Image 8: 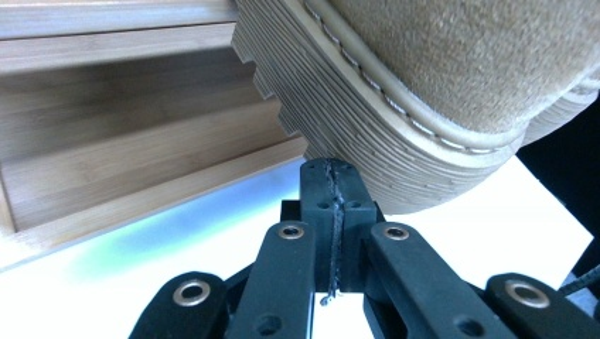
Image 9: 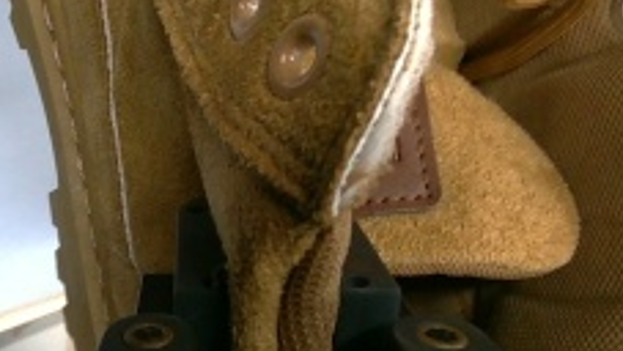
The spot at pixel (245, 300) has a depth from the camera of 7.8 centimeters.
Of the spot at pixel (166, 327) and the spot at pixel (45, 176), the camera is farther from the spot at pixel (45, 176).
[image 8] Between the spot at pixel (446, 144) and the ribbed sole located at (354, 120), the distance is 4.0 centimeters.
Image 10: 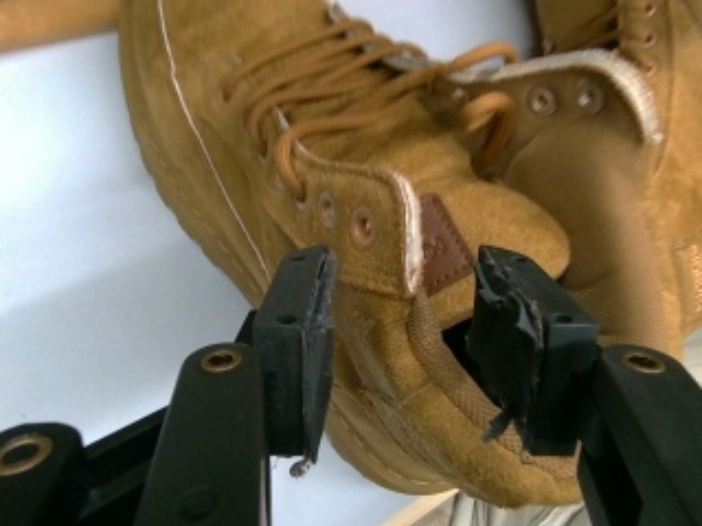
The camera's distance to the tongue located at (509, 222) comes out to 14.2 centimeters.
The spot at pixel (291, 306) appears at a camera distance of 8.1 centimeters.
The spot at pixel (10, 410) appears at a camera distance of 20.2 centimeters.
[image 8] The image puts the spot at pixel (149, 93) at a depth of 30.7 centimeters.
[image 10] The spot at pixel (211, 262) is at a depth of 23.3 centimeters.
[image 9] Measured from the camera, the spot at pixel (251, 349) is 7.8 centimeters away.
